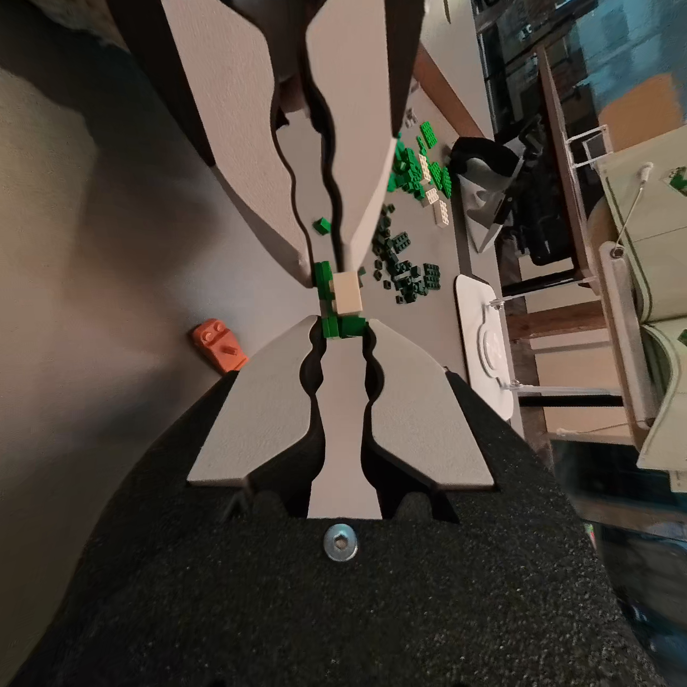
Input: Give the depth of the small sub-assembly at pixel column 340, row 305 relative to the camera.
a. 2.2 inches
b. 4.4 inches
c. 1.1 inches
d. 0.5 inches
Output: b.
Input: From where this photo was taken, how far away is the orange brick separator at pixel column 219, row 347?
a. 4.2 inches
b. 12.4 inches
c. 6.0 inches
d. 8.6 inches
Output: c.
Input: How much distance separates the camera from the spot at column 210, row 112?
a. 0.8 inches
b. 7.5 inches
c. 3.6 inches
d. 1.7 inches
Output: c.
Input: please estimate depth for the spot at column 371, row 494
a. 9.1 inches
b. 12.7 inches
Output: a.
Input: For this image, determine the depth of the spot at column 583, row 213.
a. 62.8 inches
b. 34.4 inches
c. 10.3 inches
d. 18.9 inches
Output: a.
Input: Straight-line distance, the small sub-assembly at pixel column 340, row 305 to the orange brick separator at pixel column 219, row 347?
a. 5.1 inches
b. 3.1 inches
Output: b.
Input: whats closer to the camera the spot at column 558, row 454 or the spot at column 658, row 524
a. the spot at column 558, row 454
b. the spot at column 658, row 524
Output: b.
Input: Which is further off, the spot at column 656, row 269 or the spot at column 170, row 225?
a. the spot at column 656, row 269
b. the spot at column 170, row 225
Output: a.
